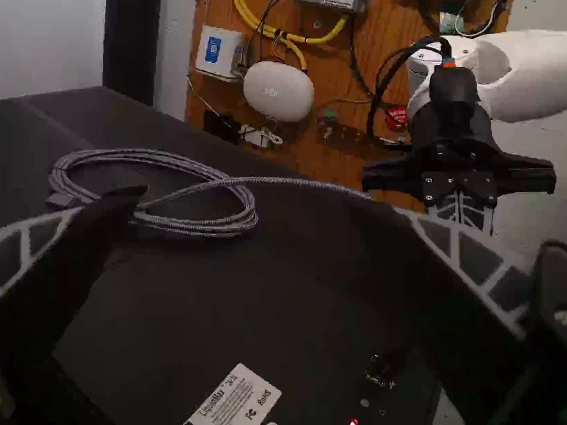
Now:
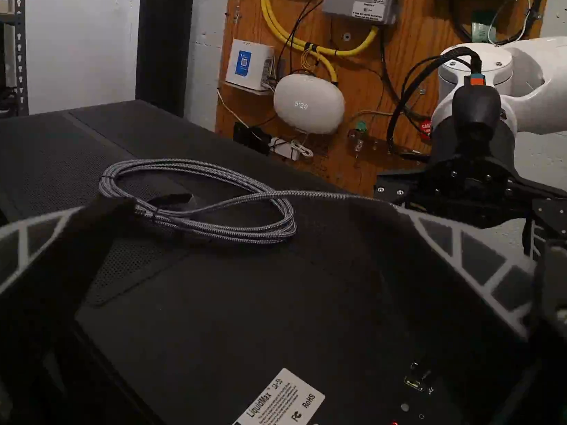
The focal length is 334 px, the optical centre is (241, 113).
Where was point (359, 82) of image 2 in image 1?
[328, 70]
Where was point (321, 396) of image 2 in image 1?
[277, 393]
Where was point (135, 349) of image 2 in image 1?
[84, 347]
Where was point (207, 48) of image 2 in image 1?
[176, 34]
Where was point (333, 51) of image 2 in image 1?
[303, 39]
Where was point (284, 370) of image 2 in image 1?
[239, 366]
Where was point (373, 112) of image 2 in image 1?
[342, 99]
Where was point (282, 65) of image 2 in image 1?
[252, 53]
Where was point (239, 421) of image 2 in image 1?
[190, 421]
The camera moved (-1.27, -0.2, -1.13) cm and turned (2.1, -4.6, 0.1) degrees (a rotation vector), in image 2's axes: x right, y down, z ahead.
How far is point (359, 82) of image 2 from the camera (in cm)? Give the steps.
Match in image 1: (328, 70)
Lens distortion: small
Corrected for the turn = (328, 70) rotated by (-2.1, 4.6, -0.1) degrees = (357, 81)
Disparity in x = 357 - 359 = -2 px, too small to triangulate
Depth by eye: about 121.3 cm
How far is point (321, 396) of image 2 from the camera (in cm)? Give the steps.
Match in image 1: (277, 393)
Lens distortion: too large to triangulate
Depth by eye: about 17.1 cm
